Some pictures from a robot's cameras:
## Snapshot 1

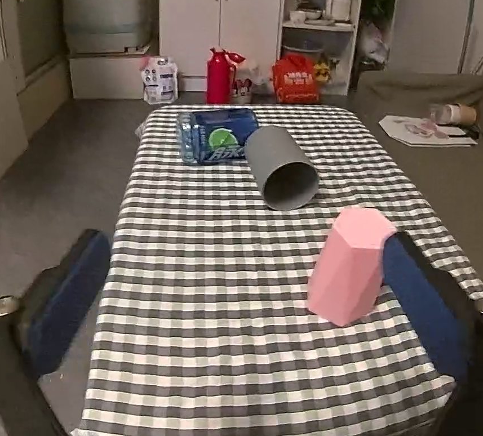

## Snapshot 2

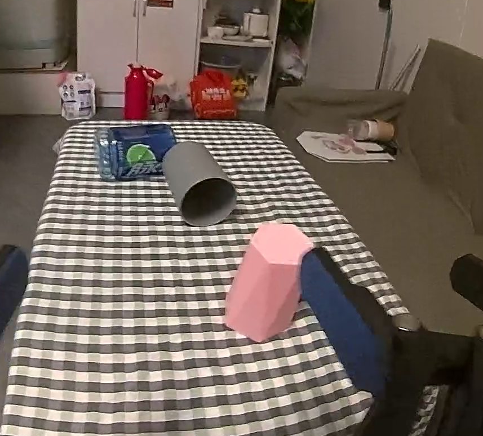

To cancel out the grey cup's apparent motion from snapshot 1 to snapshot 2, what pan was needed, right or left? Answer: Left.
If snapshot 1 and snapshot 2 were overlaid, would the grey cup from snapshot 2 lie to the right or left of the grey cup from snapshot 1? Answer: Left.
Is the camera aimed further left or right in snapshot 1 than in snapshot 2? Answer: Left.
